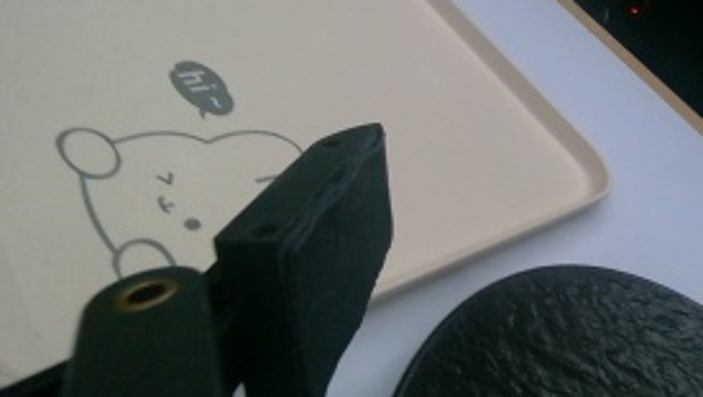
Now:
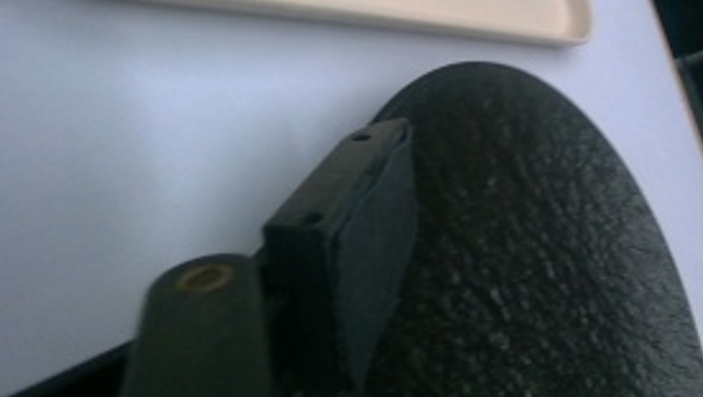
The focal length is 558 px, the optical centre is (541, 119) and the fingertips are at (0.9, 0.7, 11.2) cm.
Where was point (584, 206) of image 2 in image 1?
[661, 365]
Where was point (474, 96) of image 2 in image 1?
[496, 318]
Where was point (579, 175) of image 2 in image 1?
[643, 337]
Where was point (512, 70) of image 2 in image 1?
[531, 272]
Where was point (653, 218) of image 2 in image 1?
out of view
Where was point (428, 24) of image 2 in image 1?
[453, 263]
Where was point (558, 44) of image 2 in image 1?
[585, 207]
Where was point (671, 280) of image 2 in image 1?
out of view
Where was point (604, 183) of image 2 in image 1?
[676, 329]
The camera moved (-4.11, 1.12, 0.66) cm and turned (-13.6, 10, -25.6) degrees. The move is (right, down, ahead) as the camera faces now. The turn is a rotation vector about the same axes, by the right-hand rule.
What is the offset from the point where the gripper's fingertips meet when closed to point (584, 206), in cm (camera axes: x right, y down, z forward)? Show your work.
Same point in image 1: (661, 365)
Lens distortion: small
Without the rotation = (661, 365) rotated by (13.6, -10, 25.6) degrees = (479, 226)
Parallax in x = 479 - 584 = -105 px
Pixels from centre = 479 - 541 = -62 px
Depth = (focal length * move right - pixels from centre * move ahead) / parallax = (558 * (-4.11) - (-62) * 0.66) / (-105) = (-2293.38 - (-40.92)) / (-105) = -2252.46 / (-105) = 21.5 cm
Right of the camera = (x - centre x) * depth / focal length = (584 - 541) * 21.5 / 558 = 1.7 cm
Down from the camera = (y - centre y) * depth / focal length = (206 - 119) * 21.5 / 558 = 3.4 cm
Offset = (right, down, depth) - fingertips = (1.7, 3.4, 21.5) - (0.9, 0.7, 11.2) = (0.8, 2.7, 10.3) cm
Between the fingers? no
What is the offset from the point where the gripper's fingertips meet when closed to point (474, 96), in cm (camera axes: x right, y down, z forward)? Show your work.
Same point in image 1: (496, 318)
Lens distortion: small
Without the rotation = (496, 318) rotated by (13.6, -10, 25.6) degrees = (350, 127)
Parallax in x = 350 - 474 = -124 px
Pixels from centre = 350 - 541 = -191 px
Depth = (focal length * move right - pixels from centre * move ahead) / parallax = (558 * (-4.11) - (-191) * 0.66) / (-124) = (-2293.38 - (-126.06)) / (-124) = -2167.32 / (-124) = 17.5 cm
Right of the camera = (x - centre x) * depth / focal length = (474 - 541) * 17.5 / 558 = -2.1 cm
Down from the camera = (y - centre y) * depth / focal length = (96 - 119) * 17.5 / 558 = -0.7 cm
Offset = (right, down, depth) - fingertips = (-2.1, -0.7, 17.5) - (0.9, 0.7, 11.2) = (-3.0, -1.4, 6.3) cm
Between the fingers? no
